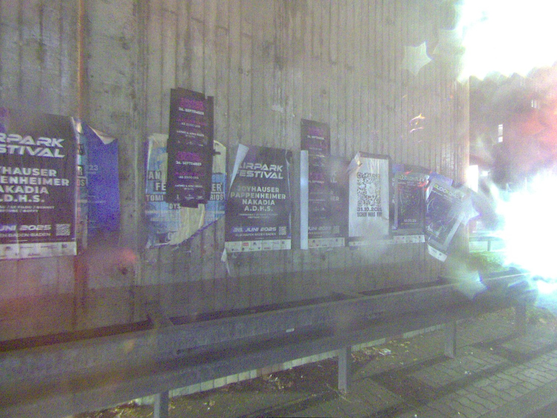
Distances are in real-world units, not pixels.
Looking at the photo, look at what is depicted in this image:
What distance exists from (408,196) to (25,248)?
3.38 m

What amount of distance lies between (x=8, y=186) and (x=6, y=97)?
0.50 m

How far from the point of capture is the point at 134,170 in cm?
243

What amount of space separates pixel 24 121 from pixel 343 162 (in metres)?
2.43

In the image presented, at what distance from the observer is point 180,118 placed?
2.55 metres

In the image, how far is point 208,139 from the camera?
2.65 m

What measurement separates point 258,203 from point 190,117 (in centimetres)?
82

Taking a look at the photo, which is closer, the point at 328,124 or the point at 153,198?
the point at 153,198

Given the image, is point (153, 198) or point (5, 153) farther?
point (153, 198)

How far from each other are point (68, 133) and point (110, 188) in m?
0.40

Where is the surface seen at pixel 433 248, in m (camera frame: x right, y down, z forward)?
(1.76, 0.43, 3.78)

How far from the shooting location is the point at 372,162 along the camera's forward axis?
137 inches

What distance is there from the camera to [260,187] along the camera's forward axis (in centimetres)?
288

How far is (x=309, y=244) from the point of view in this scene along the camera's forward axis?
122 inches

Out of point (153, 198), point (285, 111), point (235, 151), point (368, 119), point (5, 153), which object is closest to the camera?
point (5, 153)

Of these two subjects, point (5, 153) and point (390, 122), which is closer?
point (5, 153)

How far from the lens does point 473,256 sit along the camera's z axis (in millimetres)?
9643

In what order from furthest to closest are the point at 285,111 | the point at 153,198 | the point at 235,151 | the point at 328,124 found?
the point at 328,124, the point at 285,111, the point at 235,151, the point at 153,198

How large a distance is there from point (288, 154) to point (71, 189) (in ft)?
5.33

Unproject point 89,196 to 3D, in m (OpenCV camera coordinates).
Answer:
(-1.24, -0.08, 2.34)

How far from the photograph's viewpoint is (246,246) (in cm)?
281

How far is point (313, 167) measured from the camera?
123 inches

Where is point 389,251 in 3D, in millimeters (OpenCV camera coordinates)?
(1189, 439, 3607)
